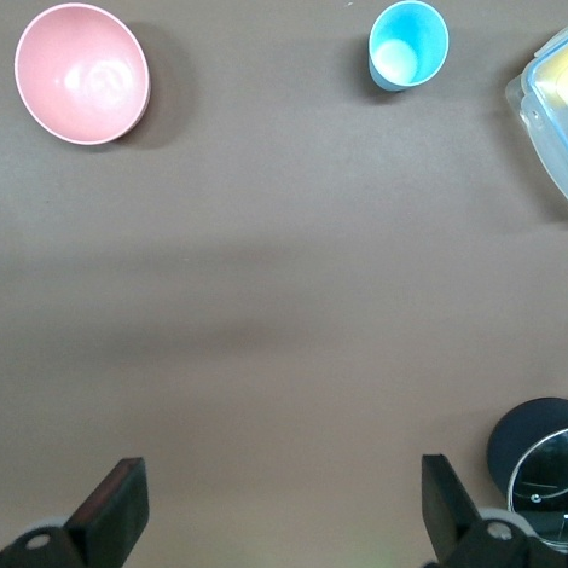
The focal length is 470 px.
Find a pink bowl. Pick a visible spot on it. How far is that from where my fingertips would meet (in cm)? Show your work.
Where the fingertips would meet: pixel (286, 462), depth ≈ 16.4 cm
Pink bowl: pixel (79, 65), depth ≈ 51.9 cm
Forward = object depth − fingertip depth = 51.9 − 16.4 = 35.5 cm
Right of the fingertips ≈ -25.6 cm
Down from the fingertips ≈ -31.3 cm
Total distance = √(forward² + right² + down²) = √(35.5² + (-25.6)² + (-31.3)²) = 53.8 cm
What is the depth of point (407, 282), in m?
0.584
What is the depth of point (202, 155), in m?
0.552
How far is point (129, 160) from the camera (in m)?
0.552
